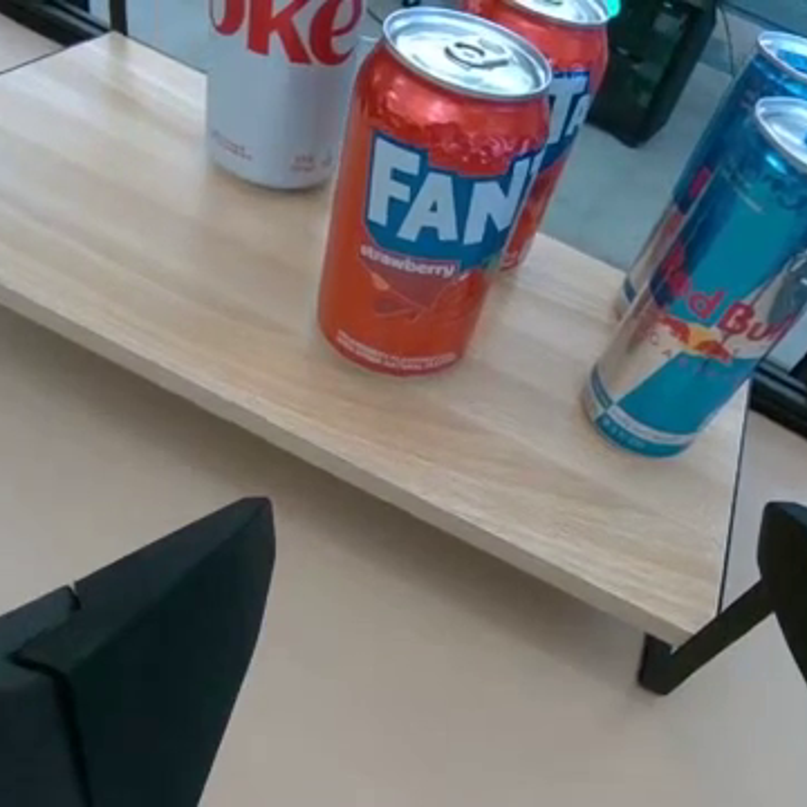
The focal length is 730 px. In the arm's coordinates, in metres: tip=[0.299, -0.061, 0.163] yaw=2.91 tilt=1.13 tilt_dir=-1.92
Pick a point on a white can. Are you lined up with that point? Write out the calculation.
White can: at (267, 79)
Spot straight below the gripper: below the image
Gap right in the image ≈ -0.080 m
Gap up in the image ≈ 0.249 m
Image right, in the arm's axes = (cos(yaw), sin(yaw)) = (cos(2.91), sin(2.91)) = (-0.973, 0.230)
Image up, in the arm's axes = (-sin(yaw), cos(yaw)) = (-0.230, -0.973)
Move = gap right × image right + gap up × image up = -0.080 × (-0.973, 0.230) + 0.249 × (-0.230, -0.973) = (0.021, -0.261) m
Target = tip + move = (0.299, -0.061) + (0.021, -0.261) = (0.320, -0.322) m
Length of the move = √(0.021² + (-0.261)²) = 0.262 m
Lined up (within 0.02 m)? 0.262 ≥ 0.02, so no
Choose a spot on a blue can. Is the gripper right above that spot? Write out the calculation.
Blue can: at (738, 292)
Spot straight below the gripper: below the image
Gap right in the image ≈ 0.094 m
Gap up in the image ≈ 0.132 m
Image right, in the arm's axes = (cos(yaw), sin(yaw)) = (cos(2.91), sin(2.91)) = (-0.973, 0.230)
Image up, in the arm's axes = (-sin(yaw), cos(yaw)) = (-0.230, -0.973)
Move = gap right × image right + gap up × image up = 0.094 × (-0.973, 0.230) + 0.132 × (-0.230, -0.973) = (-0.122, -0.107) m
Target = tip + move = (0.299, -0.061) + (-0.122, -0.107) = (0.177, -0.168) m
Length of the move = √((-0.122)² + (-0.107)²) = 0.162 m
Lined up (within 0.02 m)? 0.162 ≥ 0.02, so no
